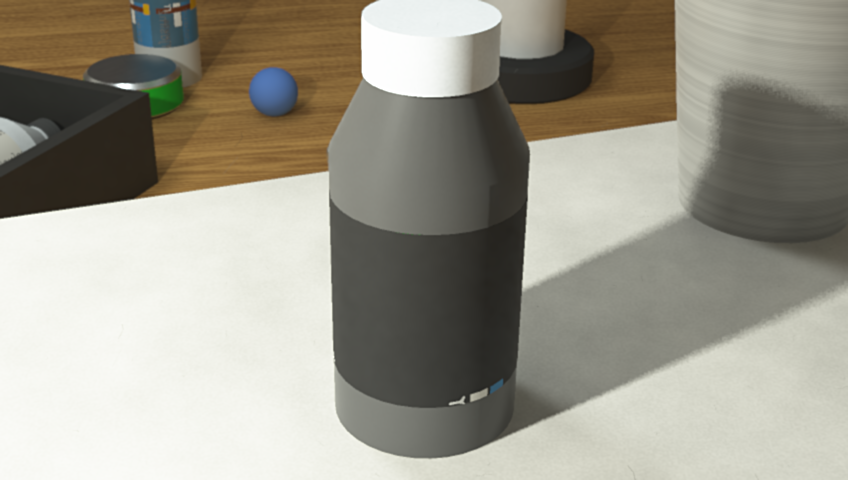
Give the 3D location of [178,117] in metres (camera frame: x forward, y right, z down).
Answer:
(1.036, -0.216, -0.108)

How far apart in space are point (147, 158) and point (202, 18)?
421 millimetres

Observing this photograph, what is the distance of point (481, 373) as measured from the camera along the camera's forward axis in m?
0.275

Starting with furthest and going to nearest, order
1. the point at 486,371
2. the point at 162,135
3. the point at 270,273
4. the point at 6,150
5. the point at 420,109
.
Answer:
the point at 162,135
the point at 6,150
the point at 270,273
the point at 486,371
the point at 420,109

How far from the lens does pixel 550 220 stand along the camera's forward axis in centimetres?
39.2

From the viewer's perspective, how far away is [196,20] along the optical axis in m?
1.093

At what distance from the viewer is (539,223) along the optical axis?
15.34 inches

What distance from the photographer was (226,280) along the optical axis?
1.162 ft

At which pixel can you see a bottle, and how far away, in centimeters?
(427, 233), 25.3 centimeters

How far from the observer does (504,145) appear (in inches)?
10.05

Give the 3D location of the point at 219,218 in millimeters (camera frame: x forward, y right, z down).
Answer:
(389, -68, -7)

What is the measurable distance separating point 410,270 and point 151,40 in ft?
2.864

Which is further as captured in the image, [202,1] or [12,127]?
[202,1]

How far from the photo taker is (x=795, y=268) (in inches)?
14.40

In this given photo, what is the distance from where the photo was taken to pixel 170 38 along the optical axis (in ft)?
3.523

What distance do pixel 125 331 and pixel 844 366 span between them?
0.197 m

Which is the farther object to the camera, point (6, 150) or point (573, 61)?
point (573, 61)

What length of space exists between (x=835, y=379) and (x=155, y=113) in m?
0.804
